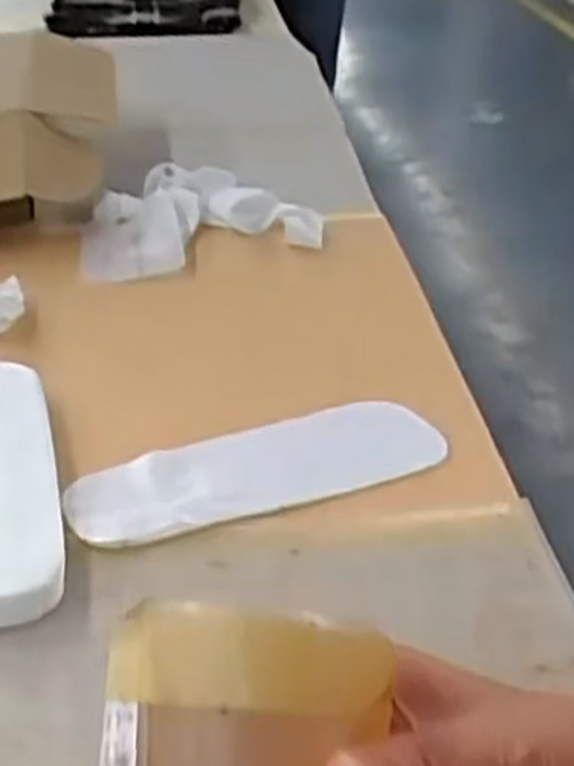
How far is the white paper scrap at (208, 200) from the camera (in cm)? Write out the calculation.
Opposite edges: (81, 258), (323, 217)
Real size ≈ 18.2 cm
Size in the image = √((323 − 81)² + (258 − 217)²) = 245 px
Focal length ≈ 1070 px
Distance = focal length × real size / size in the image = 1070 × 18.2 / 245 = 79.5 cm
